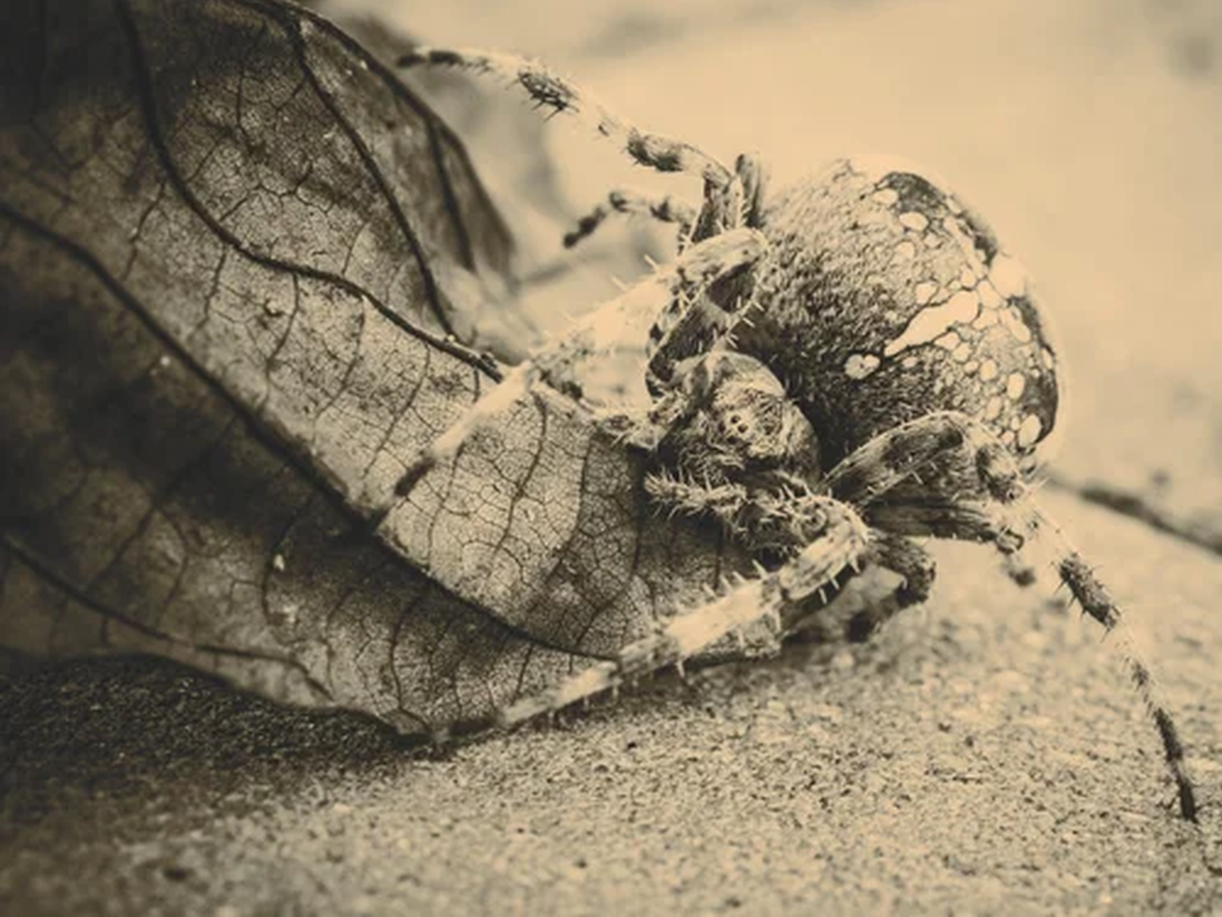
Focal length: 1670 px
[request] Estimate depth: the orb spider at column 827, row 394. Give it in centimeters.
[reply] 4.8 cm
